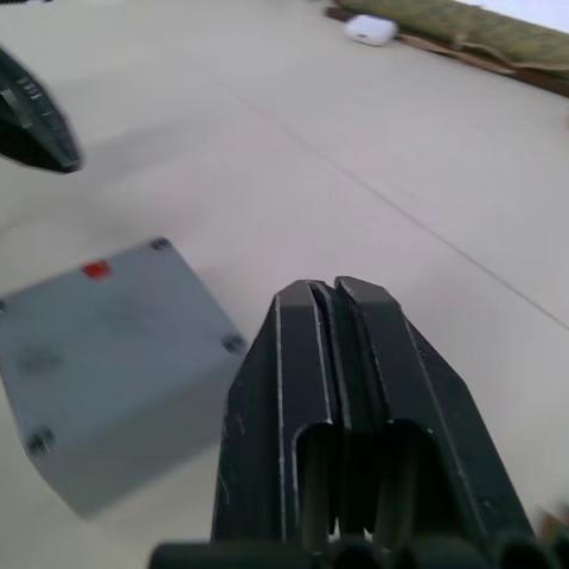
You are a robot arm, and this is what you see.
Prompt: For a two-finger grasp, how wide is the box located at column 120, row 355?
1: 256 millimeters
2: 39 millimeters
3: 74 millimeters
4: 137 millimeters
Response: 3

Prompt: For this image, determine the depth of the screw located at column 160, row 243.
1: 192 millimeters
2: 132 millimeters
Response: 1

Prompt: What's the length of the vector from the screw located at column 160, row 243 to the box located at column 120, row 355?
1: 54 millimeters
2: 36 millimeters
Response: 1

Prompt: What depth would a depth sensor at the camera report for the box located at column 120, row 355?
1: 380 millimeters
2: 594 millimeters
3: 156 millimeters
4: 244 millimeters
Response: 3

